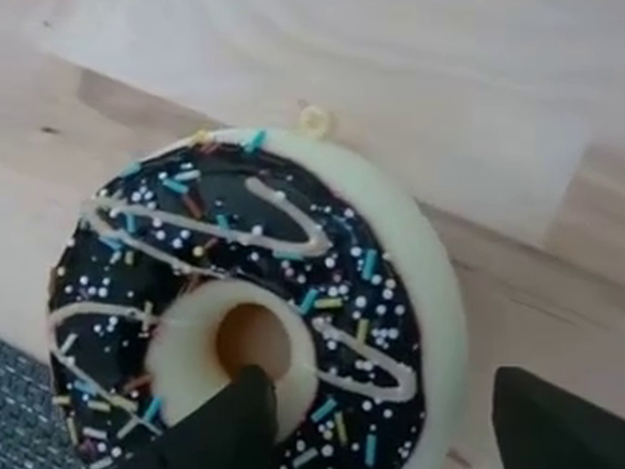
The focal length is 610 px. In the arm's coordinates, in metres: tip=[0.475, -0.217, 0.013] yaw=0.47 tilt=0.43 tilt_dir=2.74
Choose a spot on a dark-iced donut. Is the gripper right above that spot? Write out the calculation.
Dark-iced donut: at (349, 326)
Where the gripper would land: (390, 389)
Gap right in the picture: about -0.006 m
Gap up in the picture: about 0.012 m
Picture right, in the arm's axes = (cos(yaw), sin(yaw)) = (cos(0.47), sin(0.47)) = (0.892, 0.453)
Picture up, in the arm's axes = (-sin(yaw), cos(yaw)) = (-0.453, 0.892)
Move = gap right * picture right + gap up * picture up = -0.006 * (0.892, 0.453) + 0.012 * (-0.453, 0.892) = (-0.011, 0.008) m
New position = tip + move = (0.475, -0.217) + (-0.011, 0.008) = (0.464, -0.209) m
Distance to move = sqrt((-0.011)^2 + 0.008^2) = 0.014 m
Lined up (within 0.02 m)? 0.014 < 0.02, so yes
